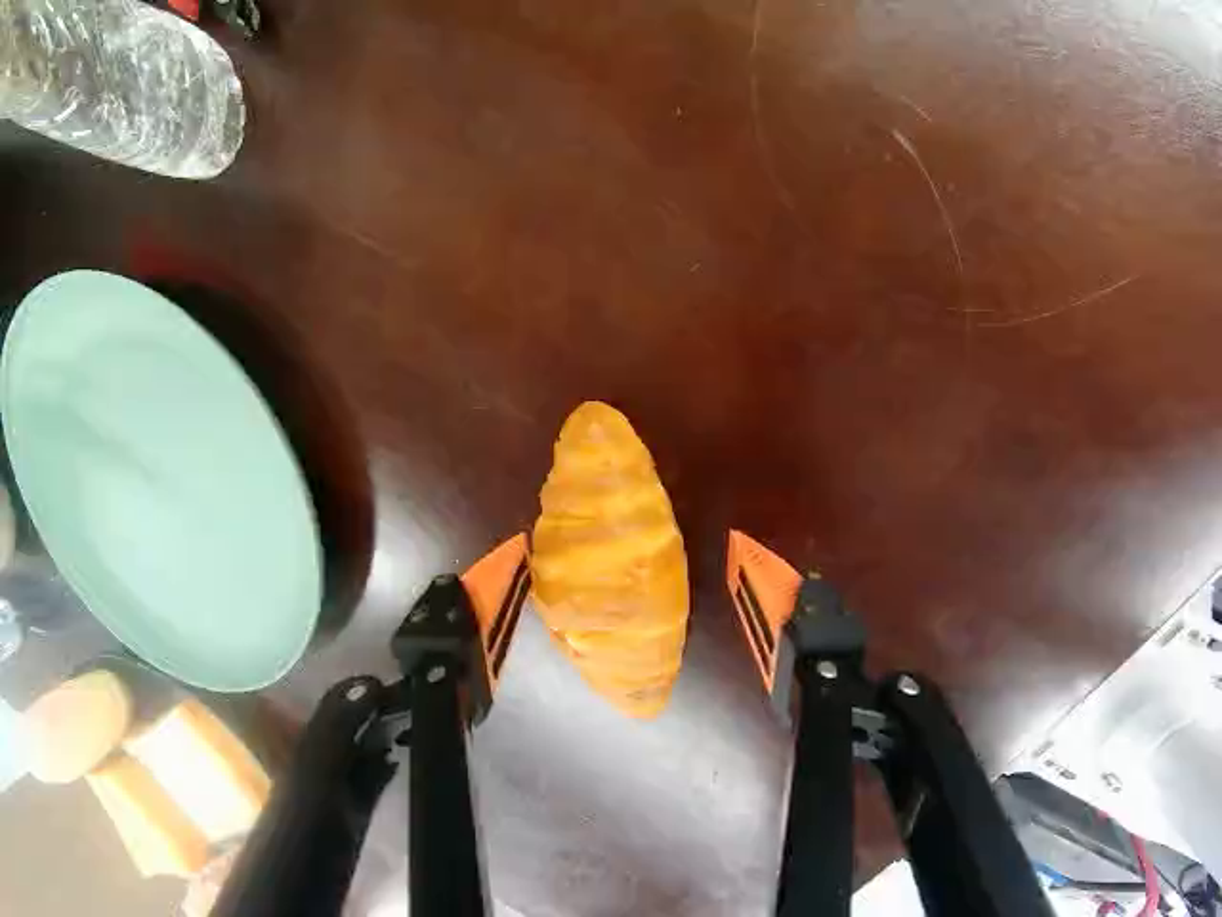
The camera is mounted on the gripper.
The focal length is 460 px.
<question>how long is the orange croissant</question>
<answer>about 121 millimeters</answer>
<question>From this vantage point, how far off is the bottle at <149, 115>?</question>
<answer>about 163 millimeters</answer>
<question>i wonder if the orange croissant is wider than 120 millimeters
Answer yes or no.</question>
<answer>no</answer>
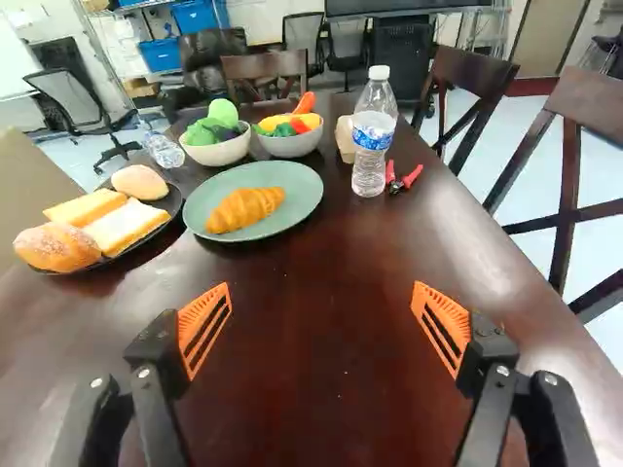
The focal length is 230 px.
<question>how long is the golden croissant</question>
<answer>about 130 millimeters</answer>
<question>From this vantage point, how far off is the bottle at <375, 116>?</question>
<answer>about 329 millimeters</answer>
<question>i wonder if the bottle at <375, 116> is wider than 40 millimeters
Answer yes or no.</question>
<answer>yes</answer>
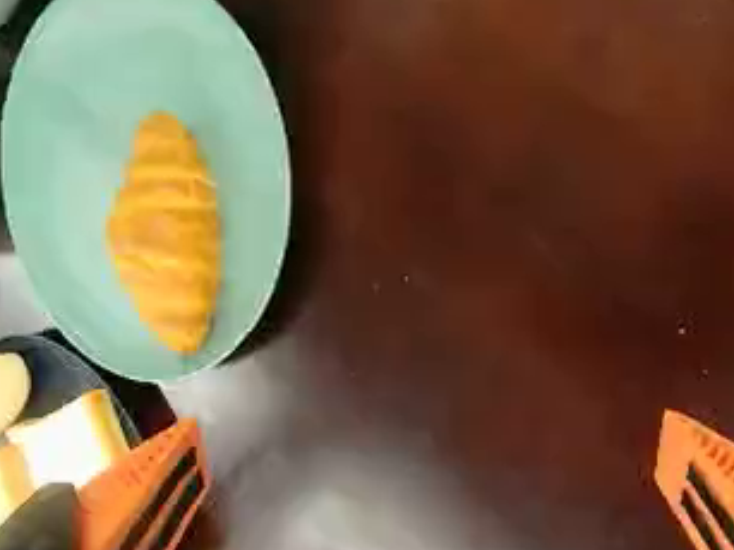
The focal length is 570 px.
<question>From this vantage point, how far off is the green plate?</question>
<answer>about 347 millimeters</answer>
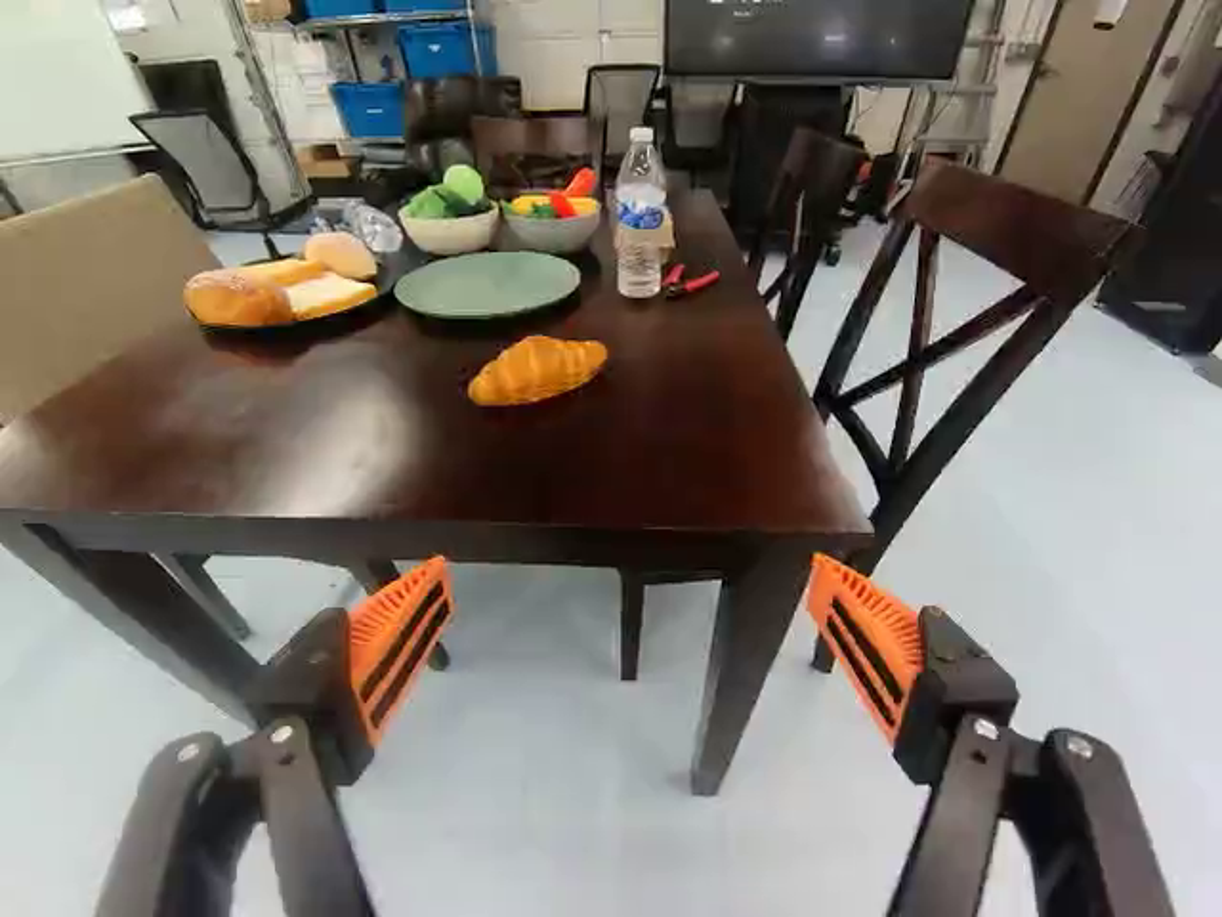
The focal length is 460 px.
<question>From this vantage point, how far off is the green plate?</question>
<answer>about 651 millimeters</answer>
